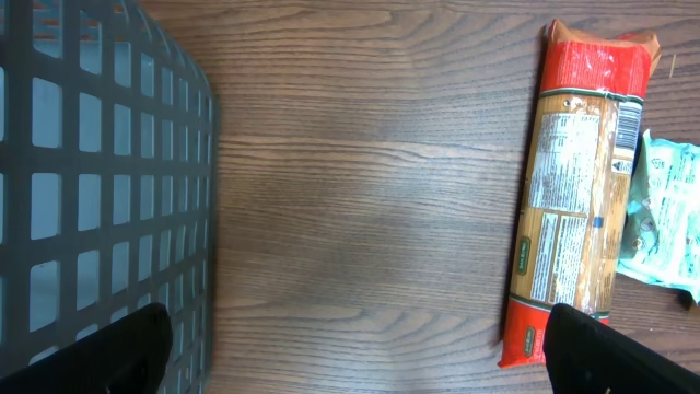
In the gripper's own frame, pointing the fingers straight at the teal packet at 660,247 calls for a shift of 10in to the right and 4in down.
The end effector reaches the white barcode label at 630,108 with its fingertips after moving 9in to the right, 0in up and 9in forward.
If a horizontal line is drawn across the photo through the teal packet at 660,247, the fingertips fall below it.
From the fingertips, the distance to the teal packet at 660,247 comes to 13in.
